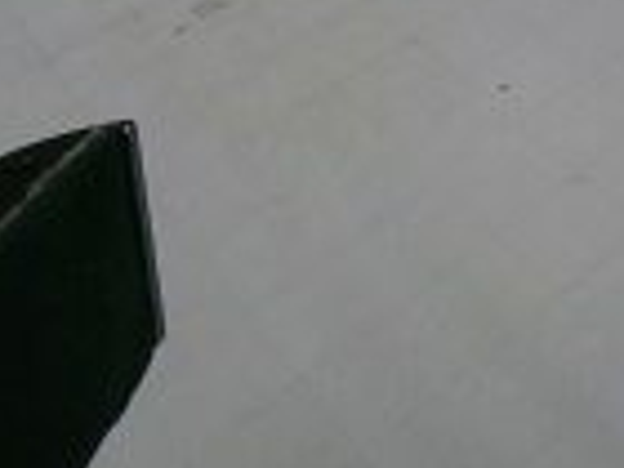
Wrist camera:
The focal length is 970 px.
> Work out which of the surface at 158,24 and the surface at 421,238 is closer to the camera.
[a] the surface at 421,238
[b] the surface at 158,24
[a] the surface at 421,238
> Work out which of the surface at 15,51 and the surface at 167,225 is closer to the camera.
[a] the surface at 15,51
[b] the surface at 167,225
[b] the surface at 167,225
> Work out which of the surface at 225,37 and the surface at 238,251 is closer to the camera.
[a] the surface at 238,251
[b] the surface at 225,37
[a] the surface at 238,251
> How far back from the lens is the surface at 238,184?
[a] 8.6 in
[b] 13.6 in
[a] 8.6 in
